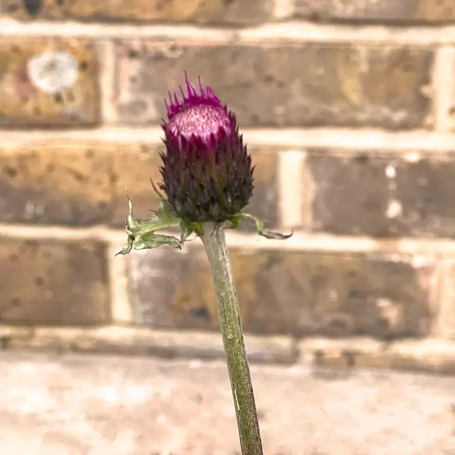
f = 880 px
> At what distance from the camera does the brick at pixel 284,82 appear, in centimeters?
Looking through the camera, the brick at pixel 284,82 is about 59.7 cm away.
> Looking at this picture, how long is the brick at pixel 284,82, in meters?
End to end, the brick at pixel 284,82 spans about 0.210 m.
